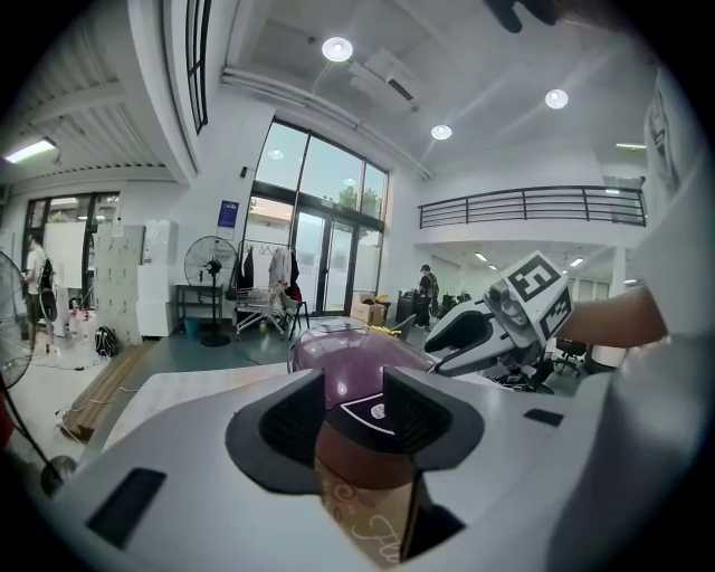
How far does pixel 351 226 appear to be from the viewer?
13.420ft

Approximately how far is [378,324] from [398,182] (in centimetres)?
412.8

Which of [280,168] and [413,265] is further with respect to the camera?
[413,265]

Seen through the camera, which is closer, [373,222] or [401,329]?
[401,329]

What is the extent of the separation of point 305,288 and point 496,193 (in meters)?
5.252

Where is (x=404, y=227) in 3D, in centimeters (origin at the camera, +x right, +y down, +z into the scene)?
(160.7, -181.6, 482.9)

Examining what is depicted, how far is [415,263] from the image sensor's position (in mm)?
5246

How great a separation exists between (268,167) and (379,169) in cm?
314.1

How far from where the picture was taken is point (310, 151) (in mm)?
3197

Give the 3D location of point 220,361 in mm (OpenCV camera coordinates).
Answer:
(-1518, 863, 1567)

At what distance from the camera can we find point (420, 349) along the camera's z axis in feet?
9.058

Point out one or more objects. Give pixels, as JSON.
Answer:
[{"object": "cooker", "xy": [358, 350]}]

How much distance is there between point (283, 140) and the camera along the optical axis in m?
2.794

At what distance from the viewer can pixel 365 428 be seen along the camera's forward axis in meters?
0.155

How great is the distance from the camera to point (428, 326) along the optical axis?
4.265m

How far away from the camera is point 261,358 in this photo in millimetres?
1846

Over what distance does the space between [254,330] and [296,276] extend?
46.32 inches

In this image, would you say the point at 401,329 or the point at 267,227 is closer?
the point at 401,329
